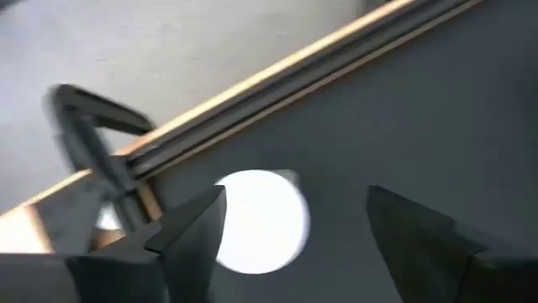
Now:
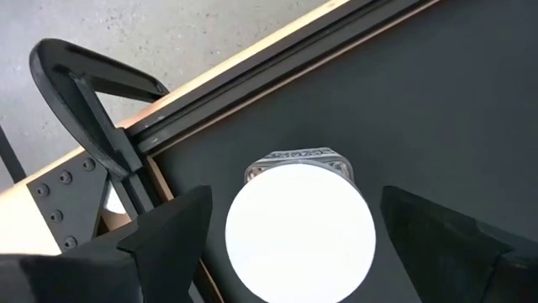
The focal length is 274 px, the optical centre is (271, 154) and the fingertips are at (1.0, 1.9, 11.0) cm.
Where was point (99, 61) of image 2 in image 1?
[100, 102]
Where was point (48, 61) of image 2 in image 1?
[63, 101]
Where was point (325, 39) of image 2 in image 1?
[291, 83]
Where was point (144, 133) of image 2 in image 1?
[137, 159]
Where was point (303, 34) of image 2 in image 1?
[277, 77]
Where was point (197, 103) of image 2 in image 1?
[184, 135]
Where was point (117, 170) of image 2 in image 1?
[113, 190]
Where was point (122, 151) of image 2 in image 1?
[117, 175]
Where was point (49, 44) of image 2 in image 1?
[64, 88]
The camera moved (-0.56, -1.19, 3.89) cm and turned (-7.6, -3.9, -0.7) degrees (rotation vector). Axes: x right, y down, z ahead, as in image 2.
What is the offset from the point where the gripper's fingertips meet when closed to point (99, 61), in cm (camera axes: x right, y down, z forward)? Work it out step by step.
In image 1: (100, 102)
Lens distortion: small
Corrected for the turn = (100, 102) rotated by (7.6, 3.9, 0.7) degrees = (120, 64)
Parallax in x = 120 - 99 = 21 px
Pixels from centre = 120 - 271 = -151 px
Depth = (focal length · move right - pixels from centre · move ahead) / parallax = (274 · (-0.56) - (-151) · 3.89) / 21 = (-153.44 - (-587.39)) / 21 = 433.95 / 21 = 20.7 cm
Right of the camera ≈ -13.2 cm
Down from the camera ≈ -7.2 cm
Offset = (right, down, depth) - fingertips = (-13.2, -7.2, 20.7) - (1.0, 1.9, 11.0) = (-14.2, -9.1, 9.7) cm
Would closing now pinch that exact spot? no
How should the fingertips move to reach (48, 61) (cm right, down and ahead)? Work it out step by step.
In image 1: (63, 101)
Lens distortion: small
Corrected for the turn = (63, 101) rotated by (7.6, 3.9, 0.7) degrees = (85, 63)
Parallax in x = 85 - 48 = 37 px
Pixels from centre = 85 - 271 = -186 px
Depth = (focal length · move right - pixels from centre · move ahead) / parallax = (274 · (-0.56) - (-186) · 3.89) / 37 = (-153.44 - (-723.54)) / 37 = 570.1 / 37 = 15.4 cm
Right of the camera ≈ -12.7 cm
Down from the camera ≈ -5.3 cm
Offset = (right, down, depth) - fingertips = (-12.7, -5.3, 15.4) - (1.0, 1.9, 11.0) = (-13.7, -7.2, 4.4) cm
Would closing now pinch that exact spot? no
